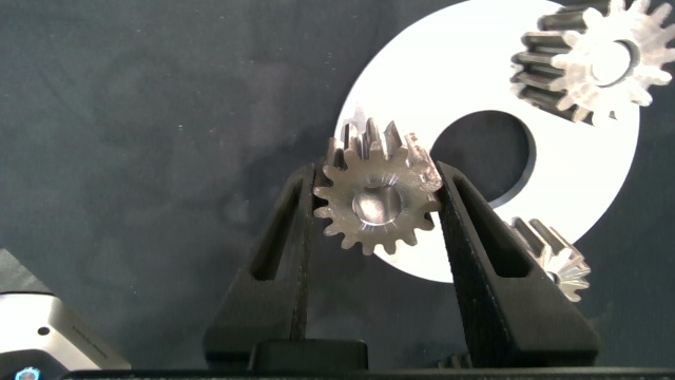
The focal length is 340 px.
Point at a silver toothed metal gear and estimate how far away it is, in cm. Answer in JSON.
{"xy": [381, 172], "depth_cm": 10.3}
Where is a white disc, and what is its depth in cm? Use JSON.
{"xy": [435, 79], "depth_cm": 14.3}
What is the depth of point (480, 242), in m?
0.085
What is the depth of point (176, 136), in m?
0.163
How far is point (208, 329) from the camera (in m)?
0.066
